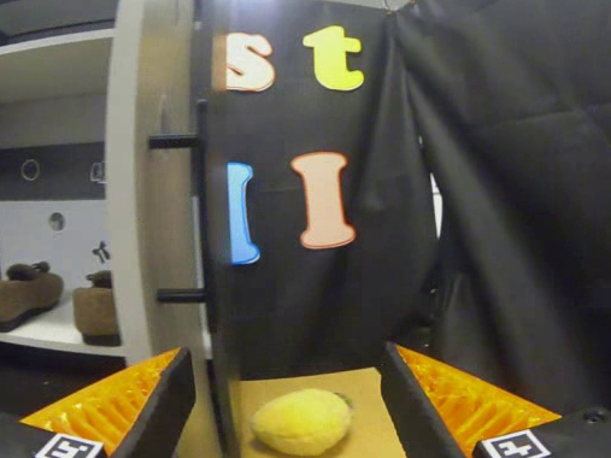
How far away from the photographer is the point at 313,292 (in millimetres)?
1100

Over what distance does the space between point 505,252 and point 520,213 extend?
11.7 cm

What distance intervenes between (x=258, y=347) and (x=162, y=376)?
1.013m

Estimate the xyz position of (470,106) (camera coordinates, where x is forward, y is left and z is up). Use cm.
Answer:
(93.4, -45.7, 36.7)

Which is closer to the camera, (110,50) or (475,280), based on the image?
(110,50)

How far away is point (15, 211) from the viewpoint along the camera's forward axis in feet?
2.022

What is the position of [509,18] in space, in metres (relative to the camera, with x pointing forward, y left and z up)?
(0.734, -0.529, 0.582)

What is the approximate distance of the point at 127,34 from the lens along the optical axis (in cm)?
16.4

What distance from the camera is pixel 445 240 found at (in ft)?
3.642

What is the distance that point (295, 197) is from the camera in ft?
3.586

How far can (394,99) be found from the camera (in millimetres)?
1182

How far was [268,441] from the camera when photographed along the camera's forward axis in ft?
1.890

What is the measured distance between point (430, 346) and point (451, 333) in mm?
112

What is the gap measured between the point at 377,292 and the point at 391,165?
0.440 metres

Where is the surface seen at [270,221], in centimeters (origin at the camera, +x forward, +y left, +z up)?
(107.4, 9.8, 2.4)

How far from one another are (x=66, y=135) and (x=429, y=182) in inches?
39.38

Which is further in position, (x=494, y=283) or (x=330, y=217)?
(x=330, y=217)

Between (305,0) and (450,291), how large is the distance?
120.2cm

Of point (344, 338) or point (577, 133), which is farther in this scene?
point (344, 338)

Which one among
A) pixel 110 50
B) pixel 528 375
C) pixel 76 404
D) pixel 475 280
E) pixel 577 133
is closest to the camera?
pixel 76 404

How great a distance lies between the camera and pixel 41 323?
46.2 centimetres

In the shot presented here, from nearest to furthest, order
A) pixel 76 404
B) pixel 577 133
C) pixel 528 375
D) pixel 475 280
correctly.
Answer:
1. pixel 76 404
2. pixel 577 133
3. pixel 528 375
4. pixel 475 280

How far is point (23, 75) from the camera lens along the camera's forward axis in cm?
46.1
